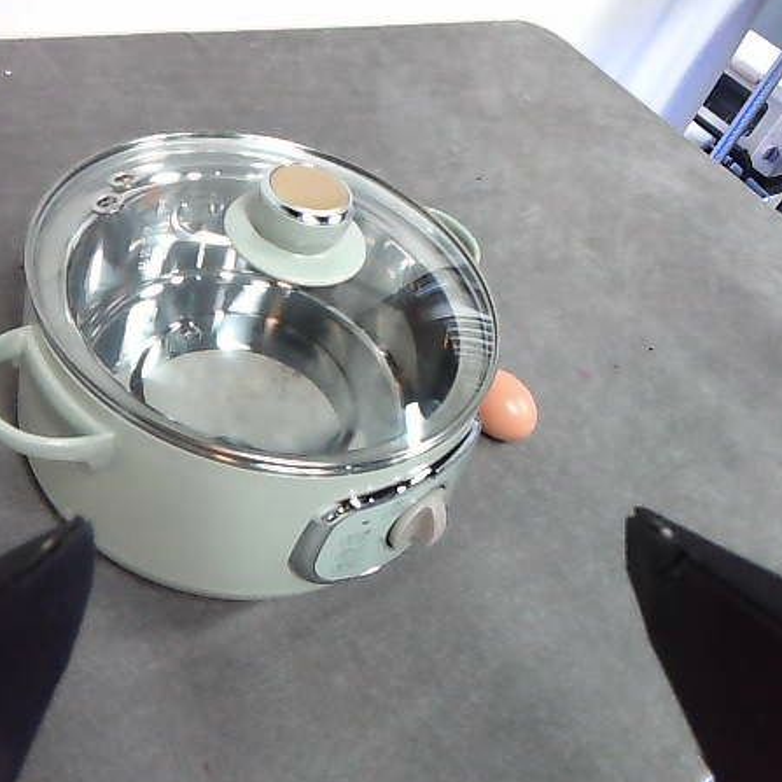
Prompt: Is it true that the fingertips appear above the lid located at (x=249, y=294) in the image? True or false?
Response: False.

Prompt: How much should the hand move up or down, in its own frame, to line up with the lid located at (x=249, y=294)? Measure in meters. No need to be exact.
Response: Down by 0.05 m.

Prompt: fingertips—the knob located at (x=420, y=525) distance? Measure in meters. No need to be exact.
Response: About 0.25 m.

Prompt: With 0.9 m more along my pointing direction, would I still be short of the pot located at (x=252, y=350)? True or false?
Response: False.

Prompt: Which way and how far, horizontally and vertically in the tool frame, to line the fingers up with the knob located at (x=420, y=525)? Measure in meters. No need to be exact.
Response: Right by 0.03 m, down by 0.12 m.

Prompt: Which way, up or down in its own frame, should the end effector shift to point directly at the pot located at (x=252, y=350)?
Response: Down.

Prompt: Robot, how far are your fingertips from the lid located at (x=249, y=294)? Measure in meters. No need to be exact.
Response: About 0.38 m.

